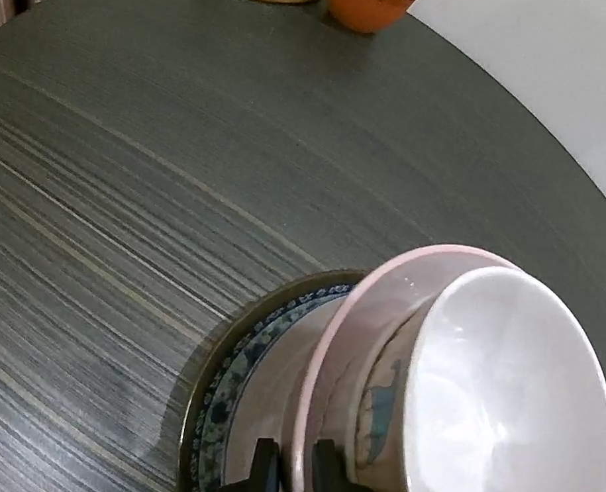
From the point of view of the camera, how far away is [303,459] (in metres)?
0.096

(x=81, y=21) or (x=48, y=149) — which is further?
(x=81, y=21)

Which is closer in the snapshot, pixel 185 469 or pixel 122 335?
pixel 185 469

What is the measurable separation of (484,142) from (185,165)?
0.898 ft

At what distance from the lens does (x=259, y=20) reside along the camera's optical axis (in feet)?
1.059

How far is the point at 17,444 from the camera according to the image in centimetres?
14.1

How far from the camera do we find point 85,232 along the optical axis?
7.79 inches

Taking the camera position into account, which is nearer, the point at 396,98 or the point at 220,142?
the point at 220,142

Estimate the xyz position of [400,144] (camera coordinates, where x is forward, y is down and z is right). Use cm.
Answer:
(30.6, -8.1, 7.4)

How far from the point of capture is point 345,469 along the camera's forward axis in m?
0.092

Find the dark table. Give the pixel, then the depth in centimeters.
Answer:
(73, 215), 19.9 centimeters

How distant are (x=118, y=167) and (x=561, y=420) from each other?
0.840 feet

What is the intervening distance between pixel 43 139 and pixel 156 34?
5.03 inches

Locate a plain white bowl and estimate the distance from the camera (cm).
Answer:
(501,413), 14.1 cm

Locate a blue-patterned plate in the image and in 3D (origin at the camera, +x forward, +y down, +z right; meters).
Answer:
[230, 375], at (0.169, 0.055, -0.032)

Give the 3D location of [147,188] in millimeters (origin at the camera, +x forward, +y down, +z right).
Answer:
(220, -36, -87)

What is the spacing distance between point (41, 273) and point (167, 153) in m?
0.101

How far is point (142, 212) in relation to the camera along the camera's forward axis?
0.701ft

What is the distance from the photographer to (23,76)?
0.226 m

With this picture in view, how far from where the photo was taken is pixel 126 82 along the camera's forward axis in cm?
24.9

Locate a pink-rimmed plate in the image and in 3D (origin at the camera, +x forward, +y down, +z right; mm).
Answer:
(371, 295), at (121, 15, 21)
